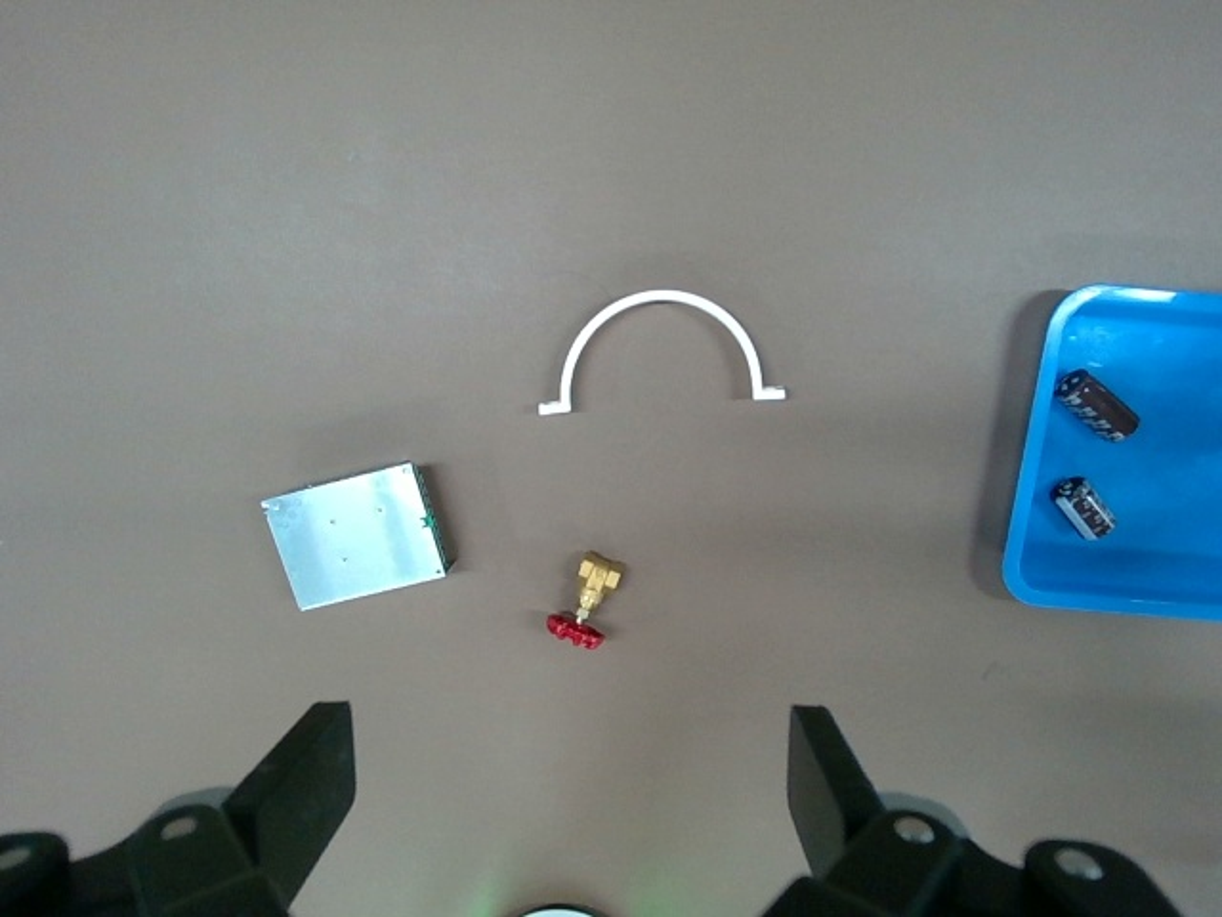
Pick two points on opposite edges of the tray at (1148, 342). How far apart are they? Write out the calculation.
Real size ≈ 26.4 cm
Edges: (1110, 610), (1133, 288)
Size in pixels = √((1133 - 1110)² + (610 - 288)²) = 323 px
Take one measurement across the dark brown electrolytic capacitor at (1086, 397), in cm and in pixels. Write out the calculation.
Real size ≈ 6.8 cm
Edges: (1063, 376), (1128, 435)
Size in pixels = √((1128 - 1063)² + (435 - 376)²) = 88 px
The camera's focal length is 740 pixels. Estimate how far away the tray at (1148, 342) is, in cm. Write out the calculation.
Distance from the camera = focal length × real size / size in pixels = 740 × 26.4 / 323 = 60.5 cm
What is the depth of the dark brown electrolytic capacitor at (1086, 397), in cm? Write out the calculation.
Distance from the camera = focal length × real size / size in pixels = 740 × 6.8 / 88 = 57.2 cm
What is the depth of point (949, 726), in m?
0.673
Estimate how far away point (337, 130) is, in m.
0.580
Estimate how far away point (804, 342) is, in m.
0.608
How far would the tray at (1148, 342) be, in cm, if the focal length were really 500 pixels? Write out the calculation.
Distance from the camera = focal length × real size / size in pixels = 500 × 26.4 / 323 = 40.9 cm
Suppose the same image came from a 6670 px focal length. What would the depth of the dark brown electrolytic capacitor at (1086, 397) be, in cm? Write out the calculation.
Distance from the camera = focal length × real size / size in pixels = 6670 × 6.8 / 88 = 515.4 cm
